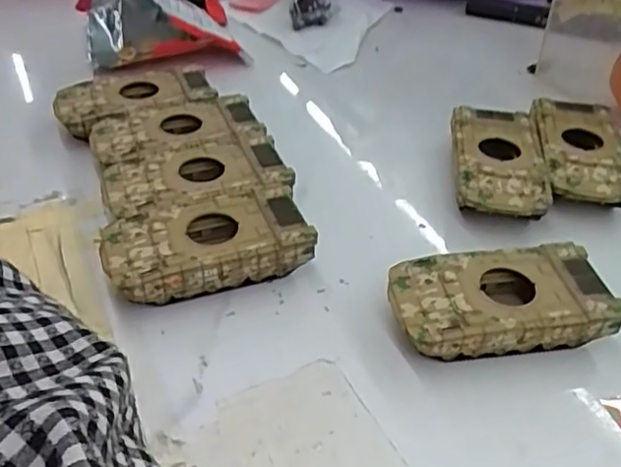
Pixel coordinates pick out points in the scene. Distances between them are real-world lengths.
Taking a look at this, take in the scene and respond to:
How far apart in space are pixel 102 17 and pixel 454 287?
362mm

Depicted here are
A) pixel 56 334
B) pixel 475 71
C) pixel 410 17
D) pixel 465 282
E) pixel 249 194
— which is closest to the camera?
pixel 56 334

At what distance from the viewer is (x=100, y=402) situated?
0.179m

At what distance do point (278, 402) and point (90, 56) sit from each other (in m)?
0.332

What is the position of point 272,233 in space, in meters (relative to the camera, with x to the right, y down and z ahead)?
(-0.018, 0.000, 0.308)

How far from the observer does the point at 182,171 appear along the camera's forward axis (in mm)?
350

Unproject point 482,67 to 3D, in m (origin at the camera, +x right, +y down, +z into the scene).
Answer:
(0.178, -0.171, 0.667)

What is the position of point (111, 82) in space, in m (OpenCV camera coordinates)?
(-0.129, -0.098, 0.418)

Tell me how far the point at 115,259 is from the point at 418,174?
51.6cm

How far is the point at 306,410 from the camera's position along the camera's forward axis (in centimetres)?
26.1

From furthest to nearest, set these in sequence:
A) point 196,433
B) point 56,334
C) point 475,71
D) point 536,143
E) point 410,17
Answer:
point 475,71
point 410,17
point 536,143
point 196,433
point 56,334

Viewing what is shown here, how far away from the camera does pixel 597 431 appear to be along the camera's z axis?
259mm

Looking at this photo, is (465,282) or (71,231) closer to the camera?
(465,282)

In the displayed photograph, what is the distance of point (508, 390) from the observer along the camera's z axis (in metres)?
0.273

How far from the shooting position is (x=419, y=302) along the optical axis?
281 millimetres

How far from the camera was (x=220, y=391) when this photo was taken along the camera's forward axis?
0.881 feet

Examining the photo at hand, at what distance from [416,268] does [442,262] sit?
0.48 inches

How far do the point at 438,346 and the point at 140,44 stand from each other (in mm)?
340

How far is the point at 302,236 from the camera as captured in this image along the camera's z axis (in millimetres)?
305

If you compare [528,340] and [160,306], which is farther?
[160,306]

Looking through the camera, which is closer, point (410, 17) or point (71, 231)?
point (71, 231)

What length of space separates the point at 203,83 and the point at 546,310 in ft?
0.846

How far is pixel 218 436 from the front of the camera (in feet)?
0.821
